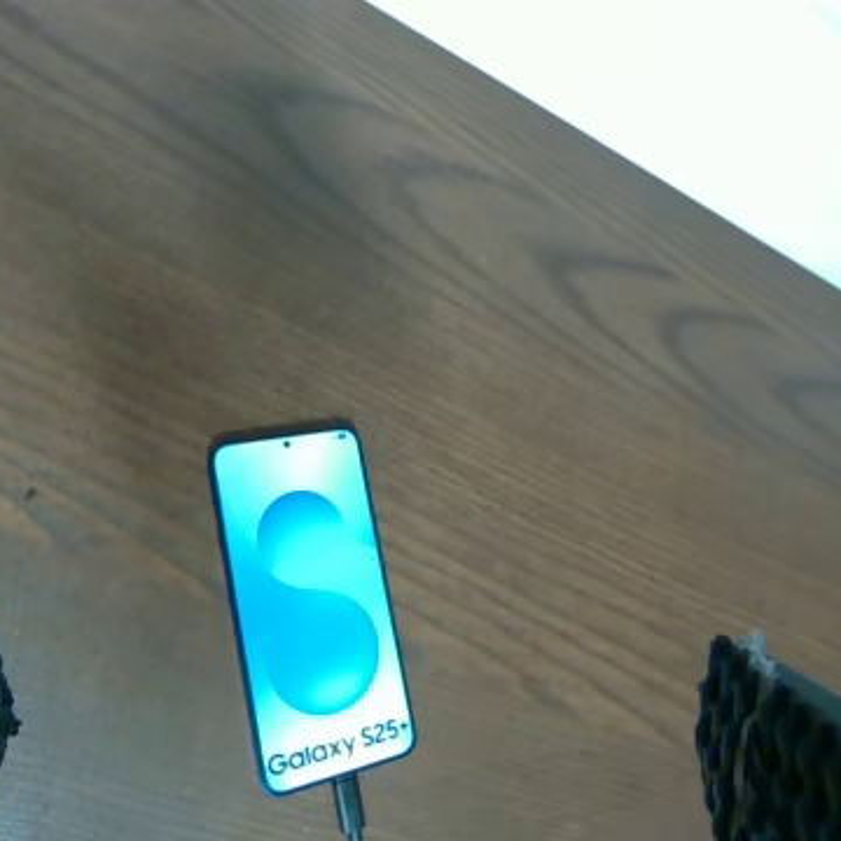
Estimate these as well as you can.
**What distance is the phone at x=300, y=545 from the robot's fingertips, in centimetres? No need to be exact. Leave out the unit.**
26

